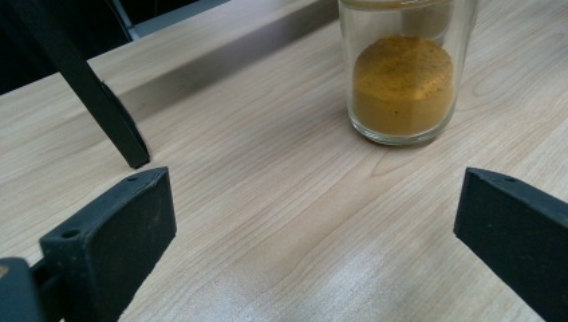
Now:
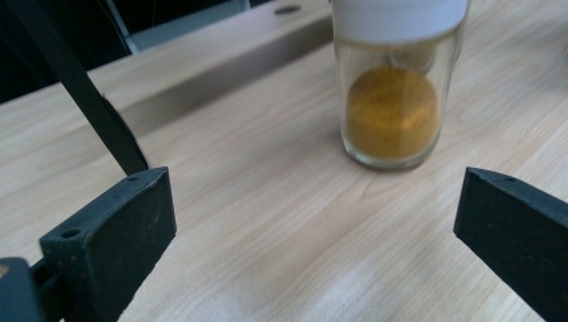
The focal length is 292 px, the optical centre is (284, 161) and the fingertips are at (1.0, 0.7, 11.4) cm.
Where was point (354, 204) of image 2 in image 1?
[363, 183]
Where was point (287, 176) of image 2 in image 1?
[291, 156]
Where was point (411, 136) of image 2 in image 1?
[424, 108]
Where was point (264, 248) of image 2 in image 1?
[268, 230]
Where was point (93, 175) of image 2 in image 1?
[92, 160]
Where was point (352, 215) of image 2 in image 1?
[361, 194]
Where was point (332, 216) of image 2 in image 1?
[340, 196]
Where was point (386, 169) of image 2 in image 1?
[397, 145]
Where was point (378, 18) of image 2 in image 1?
out of view
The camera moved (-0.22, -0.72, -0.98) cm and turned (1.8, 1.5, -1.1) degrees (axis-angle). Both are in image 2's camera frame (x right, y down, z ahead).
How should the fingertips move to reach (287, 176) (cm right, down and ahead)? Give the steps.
In image 1: (291, 156)
Lens distortion: small
Without the rotation = (291, 156) rotated by (-1.8, -1.5, 1.1) degrees = (283, 165)
Parallax in y = 165 − 176 = -11 px
Pixels from centre = 165 − 161 = 4 px
Depth = (focal length × move down − pixels from centre × move ahead) / parallax = (292 × (-0.72) − 4 × (-0.98)) / (-11) = (-210.24 − (-3.92)) / (-11) = -206.32 / (-11) = 18.8 cm
Right of the camera = (x − centre x) × depth / focal length = (287 − 284) × 18.8 / 292 = 0.2 cm
Down from the camera = (y − centre y) × depth / focal length = (176 − 161) × 18.8 / 292 = 1.0 cm
From the fingertips = (right, down, depth) − fingertips = (0.2, 1.0, 18.8) − (1.0, 0.7, 11.4) = (-0.8, 0.3, 7.4) cm
Between the fingers? no
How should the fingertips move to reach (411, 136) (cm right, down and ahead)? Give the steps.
In image 1: (424, 108)
Lens distortion: small
Without the rotation = (424, 108) rotated by (-1.8, -1.5, 1.1) degrees = (415, 121)
Parallax in y = 121 − 136 = -15 px
Pixels from centre = 121 − 161 = -40 px
Depth = (focal length × move down − pixels from centre × move ahead) / parallax = (292 × (-0.72) − (-40) × (-0.98)) / (-15) = (-210.24 − 39.2) / (-15) = -249.44 / (-15) = 16.6 cm
Right of the camera = (x − centre x) × depth / focal length = (411 − 284) × 16.6 / 292 = 7.2 cm
Down from the camera = (y − centre y) × depth / focal length = (136 − 161) × 16.6 / 292 = -1.4 cm
From the fingertips = (right, down, depth) − fingertips = (7.2, -1.4, 16.6) − (1.0, 0.7, 11.4) = (6.2, -2.1, 5.2) cm
Between the fingers? no
